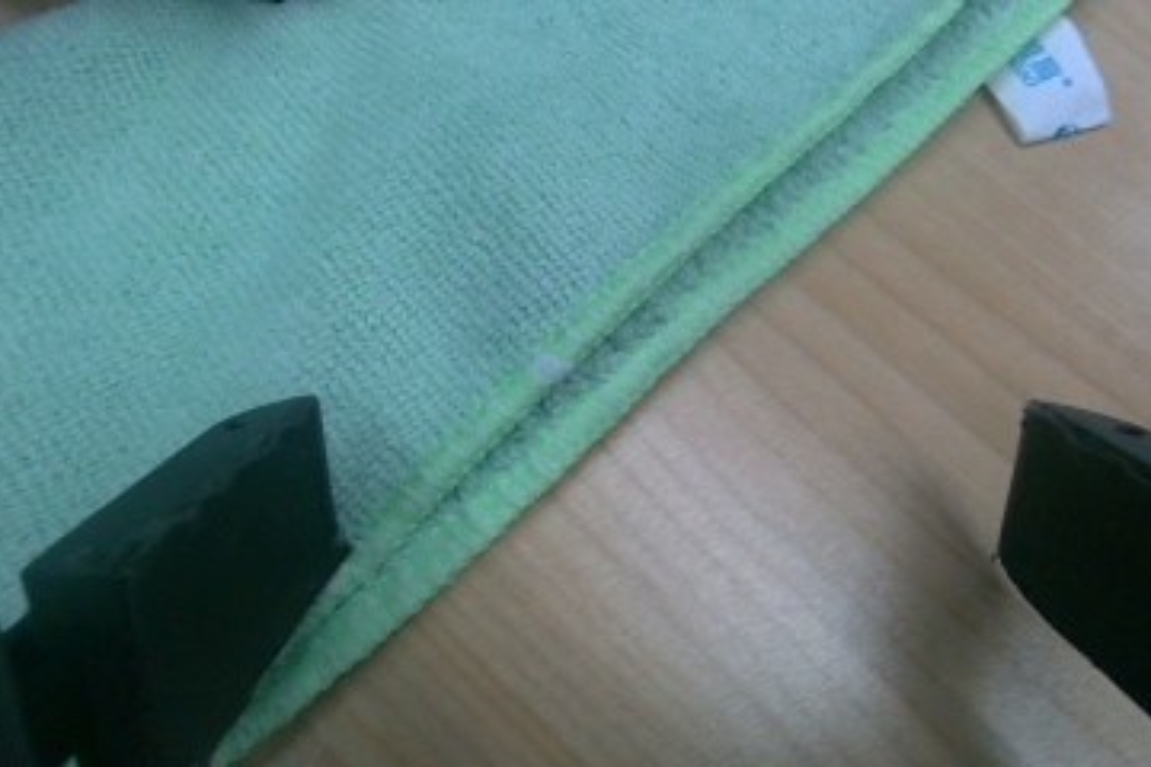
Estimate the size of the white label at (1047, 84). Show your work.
Real span ~ 2.0 cm
Edges: (1025, 47), (1076, 132)
Apparent span = sqrt((1076 - 1025)**2 + (132 - 47)**2) = 99 px
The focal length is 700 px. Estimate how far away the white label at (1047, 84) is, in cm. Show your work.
Distance = focal length * real span / apparent span = 700 * 2.0 / 99 = 14.1 cm
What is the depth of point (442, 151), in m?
0.122
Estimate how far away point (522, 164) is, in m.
0.121
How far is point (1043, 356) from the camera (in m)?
0.114
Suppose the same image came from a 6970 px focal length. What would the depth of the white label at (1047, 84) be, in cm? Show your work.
Distance = focal length * real span / apparent span = 6970 * 2.0 / 99 = 140.8 cm
